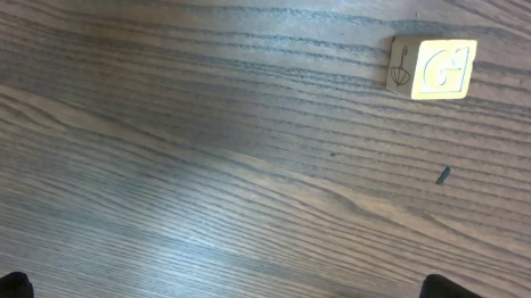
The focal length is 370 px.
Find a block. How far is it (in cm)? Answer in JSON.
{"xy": [430, 65], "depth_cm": 18.8}
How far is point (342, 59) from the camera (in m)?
0.22
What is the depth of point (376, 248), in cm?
26.6
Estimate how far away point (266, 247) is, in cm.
26.4
